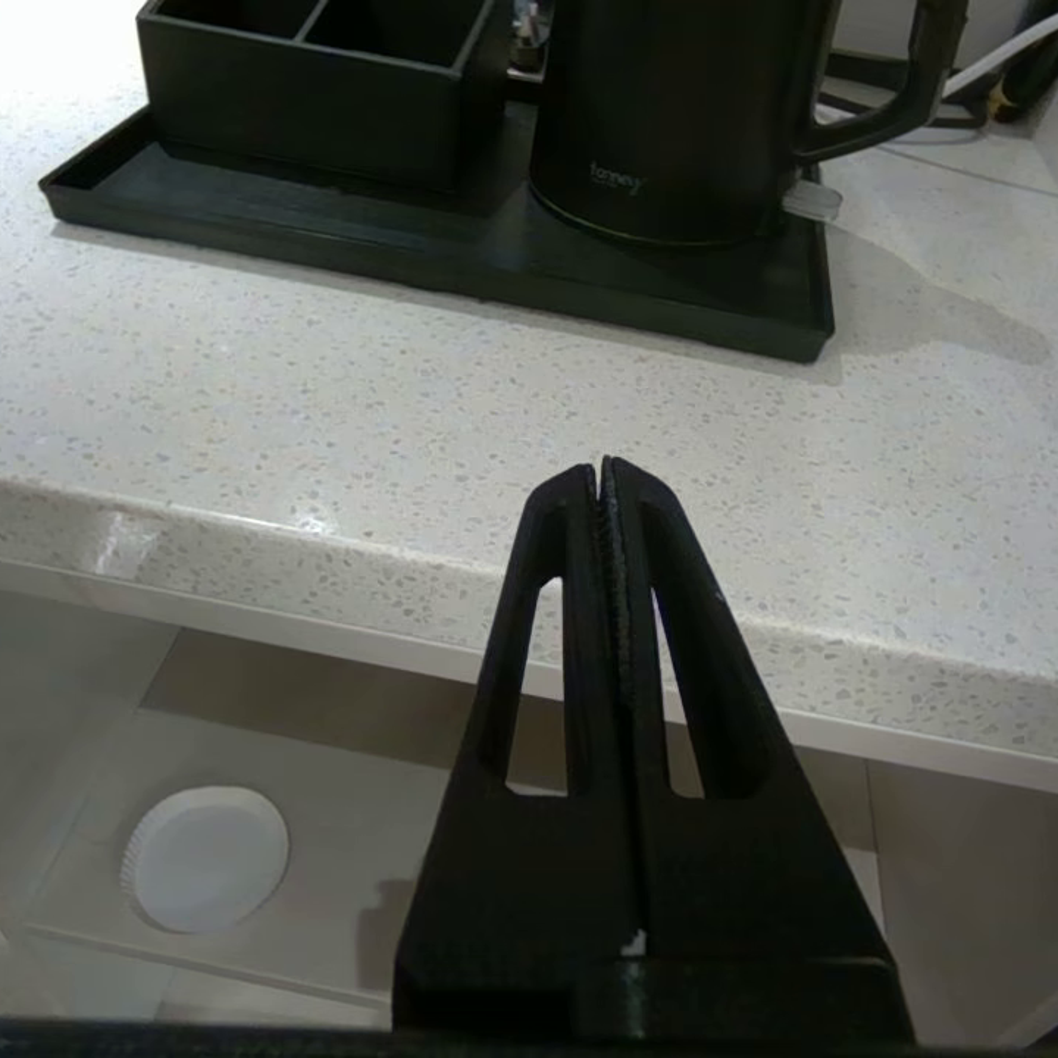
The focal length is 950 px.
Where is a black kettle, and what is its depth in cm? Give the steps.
Position in the image: (678, 137)
Opposite edges: (537, 122), (926, 122)
Apparent span = 926 − 537 = 389 px
Real span ≈ 18.1 cm
Distance = focal length × real span ÷ apparent span = 950 × 18.1 ÷ 389 = 44.2 cm
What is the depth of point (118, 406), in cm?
32.8
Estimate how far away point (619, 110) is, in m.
0.420
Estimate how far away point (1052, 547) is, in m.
0.337
